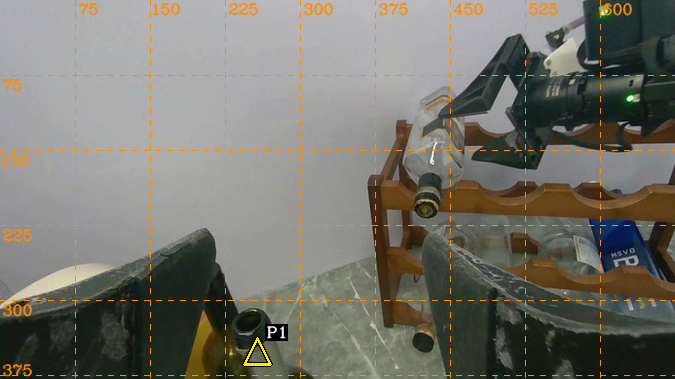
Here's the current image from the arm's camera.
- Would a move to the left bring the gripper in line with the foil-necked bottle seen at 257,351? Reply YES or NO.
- YES.
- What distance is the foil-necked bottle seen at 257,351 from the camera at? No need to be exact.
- 26 cm.
